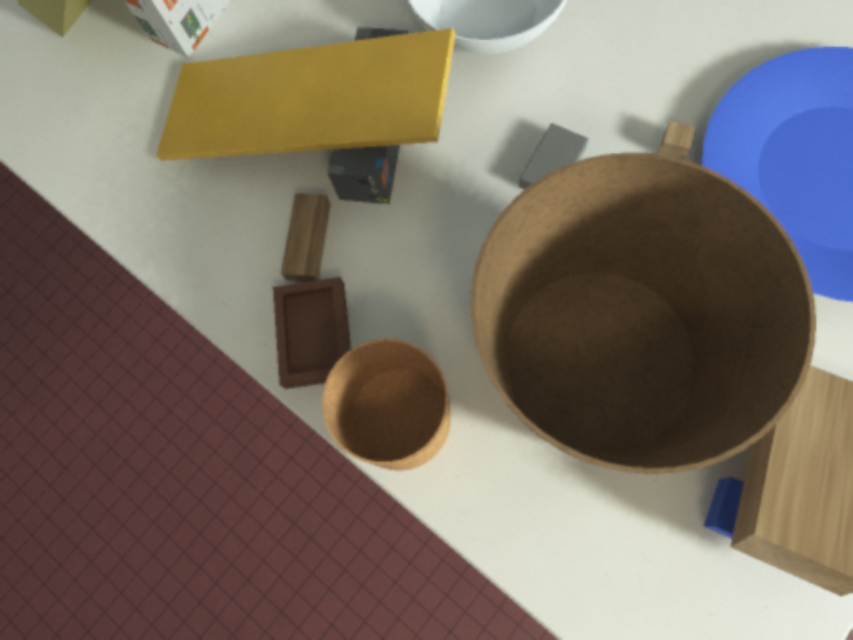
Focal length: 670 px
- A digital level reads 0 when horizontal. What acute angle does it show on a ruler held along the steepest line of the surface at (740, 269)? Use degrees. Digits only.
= 81
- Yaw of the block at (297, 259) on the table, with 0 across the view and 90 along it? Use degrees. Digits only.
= 84
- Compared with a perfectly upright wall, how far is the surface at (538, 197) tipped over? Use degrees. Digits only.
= 8
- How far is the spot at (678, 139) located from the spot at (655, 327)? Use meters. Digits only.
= 0.150
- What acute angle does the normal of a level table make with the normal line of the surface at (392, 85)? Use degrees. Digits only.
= 16
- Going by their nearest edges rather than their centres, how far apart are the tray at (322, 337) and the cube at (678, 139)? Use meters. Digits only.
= 0.271
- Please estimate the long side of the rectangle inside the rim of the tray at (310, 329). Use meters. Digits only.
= 0.063
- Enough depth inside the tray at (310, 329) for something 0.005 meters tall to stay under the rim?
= Yes.
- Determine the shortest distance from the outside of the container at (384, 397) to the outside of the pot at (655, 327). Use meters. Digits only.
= 0.029
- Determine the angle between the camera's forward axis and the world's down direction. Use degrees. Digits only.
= 17
